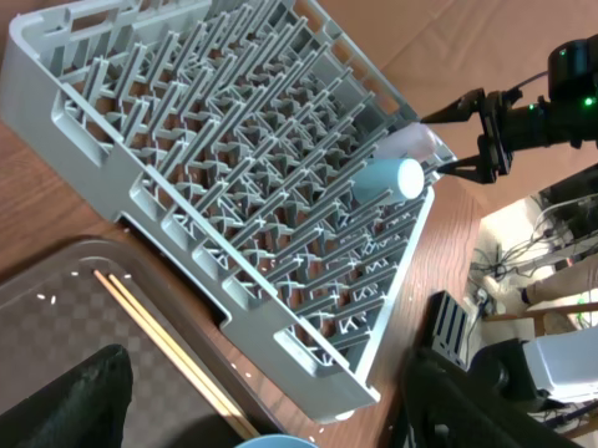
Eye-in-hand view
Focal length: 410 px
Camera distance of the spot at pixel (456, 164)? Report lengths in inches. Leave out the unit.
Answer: 24.7
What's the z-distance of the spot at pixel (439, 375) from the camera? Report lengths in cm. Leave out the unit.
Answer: 8.4
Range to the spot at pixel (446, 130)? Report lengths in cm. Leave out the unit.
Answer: 87.8
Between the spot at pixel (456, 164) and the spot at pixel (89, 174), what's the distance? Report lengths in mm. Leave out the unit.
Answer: 509
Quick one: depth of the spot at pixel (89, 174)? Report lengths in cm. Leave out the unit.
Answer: 36.5
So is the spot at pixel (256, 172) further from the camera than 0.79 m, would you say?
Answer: no
